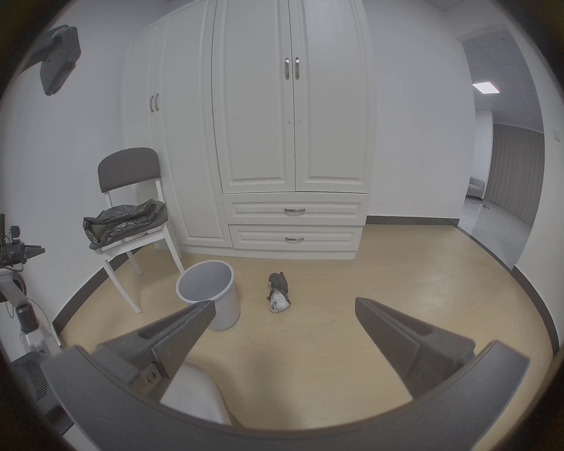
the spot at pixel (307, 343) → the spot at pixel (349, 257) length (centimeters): 60.5
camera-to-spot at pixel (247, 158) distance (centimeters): 71.3
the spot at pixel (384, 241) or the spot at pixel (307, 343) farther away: spot at pixel (384, 241)
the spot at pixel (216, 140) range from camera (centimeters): 67.7
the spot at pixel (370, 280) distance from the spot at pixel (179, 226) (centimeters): 126.7
